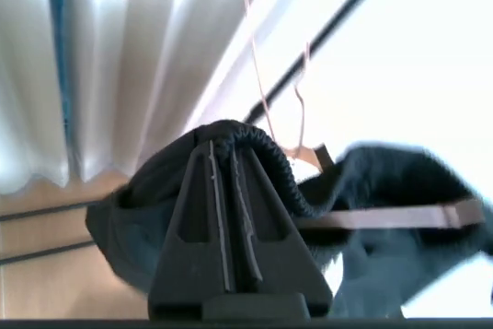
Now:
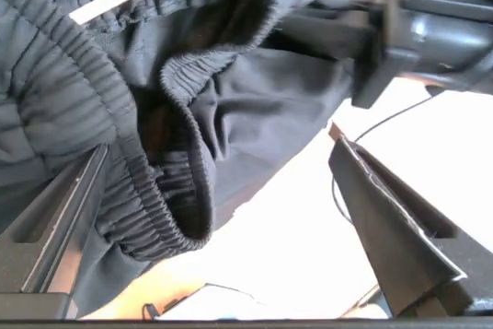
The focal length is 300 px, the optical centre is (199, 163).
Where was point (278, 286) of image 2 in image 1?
out of view
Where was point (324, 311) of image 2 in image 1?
out of view
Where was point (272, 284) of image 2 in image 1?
out of view
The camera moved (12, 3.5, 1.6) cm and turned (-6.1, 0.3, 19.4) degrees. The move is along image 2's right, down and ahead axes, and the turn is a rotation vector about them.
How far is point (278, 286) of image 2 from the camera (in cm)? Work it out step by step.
Same point in image 1: out of view, so can't triangulate
Estimated depth ~ 124.6 cm
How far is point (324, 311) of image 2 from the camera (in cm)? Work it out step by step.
Same point in image 1: out of view, so can't triangulate
Estimated depth ~ 122.6 cm
